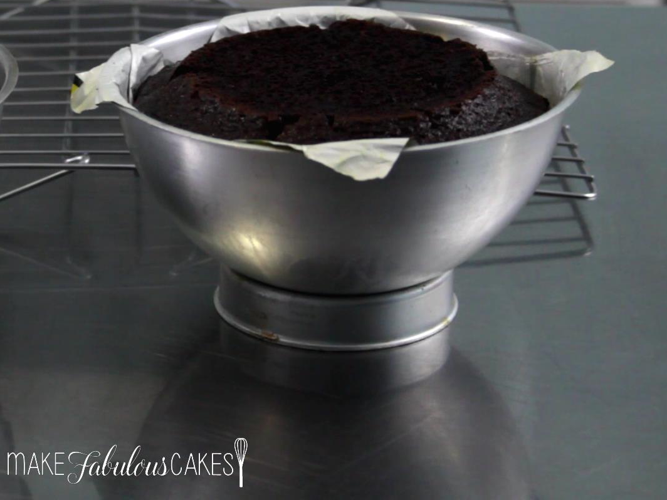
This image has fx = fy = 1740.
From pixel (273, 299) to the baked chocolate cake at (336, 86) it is 0.080 metres.
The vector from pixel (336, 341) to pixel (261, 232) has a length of 0.055 metres.
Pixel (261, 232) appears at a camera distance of 0.582 metres.
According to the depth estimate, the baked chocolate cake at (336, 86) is 0.620 metres from the camera.
